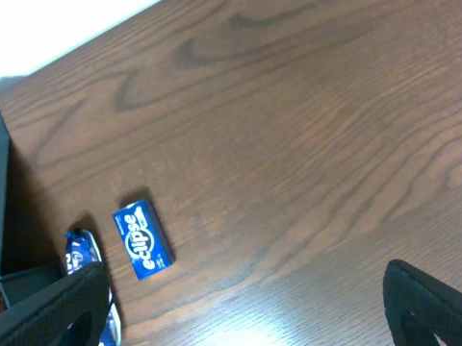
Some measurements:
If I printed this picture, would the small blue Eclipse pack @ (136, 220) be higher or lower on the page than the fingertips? In the picture, the small blue Eclipse pack @ (136, 220) appears higher than the fingertips.
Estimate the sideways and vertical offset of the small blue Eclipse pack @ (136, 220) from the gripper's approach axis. Shift 11.4 centimetres to the left and 11.4 centimetres down.
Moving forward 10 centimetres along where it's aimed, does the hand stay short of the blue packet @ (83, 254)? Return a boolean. true
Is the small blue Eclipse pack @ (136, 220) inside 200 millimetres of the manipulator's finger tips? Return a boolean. false
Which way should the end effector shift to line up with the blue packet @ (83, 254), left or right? Hmm, left.
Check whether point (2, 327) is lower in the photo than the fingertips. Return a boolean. True.
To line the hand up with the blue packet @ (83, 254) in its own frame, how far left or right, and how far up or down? The alignment correction needed for the blue packet @ (83, 254) in the tool frame is 17.2 centimetres to the left and 14.9 centimetres down.
